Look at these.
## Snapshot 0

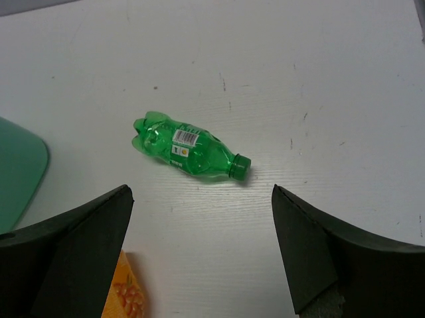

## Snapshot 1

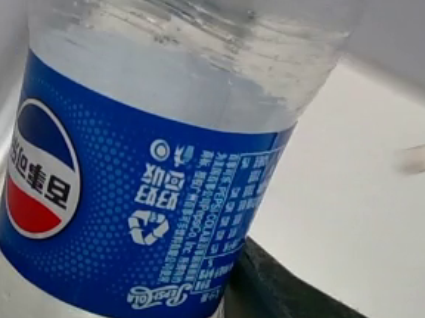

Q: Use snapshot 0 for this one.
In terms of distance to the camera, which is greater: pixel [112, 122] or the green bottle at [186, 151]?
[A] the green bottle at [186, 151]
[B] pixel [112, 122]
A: B
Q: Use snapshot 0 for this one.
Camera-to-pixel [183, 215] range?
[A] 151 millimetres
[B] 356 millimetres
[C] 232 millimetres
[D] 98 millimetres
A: B
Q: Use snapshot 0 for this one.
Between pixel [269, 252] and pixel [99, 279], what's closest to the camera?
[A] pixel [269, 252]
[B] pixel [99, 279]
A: B
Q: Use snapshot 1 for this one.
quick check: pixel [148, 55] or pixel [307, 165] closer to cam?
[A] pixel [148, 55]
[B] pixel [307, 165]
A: A
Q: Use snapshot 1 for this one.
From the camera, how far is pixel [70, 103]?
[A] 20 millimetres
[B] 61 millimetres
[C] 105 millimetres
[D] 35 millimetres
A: C
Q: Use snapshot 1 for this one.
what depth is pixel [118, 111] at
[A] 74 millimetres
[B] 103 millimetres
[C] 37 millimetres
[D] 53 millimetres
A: B
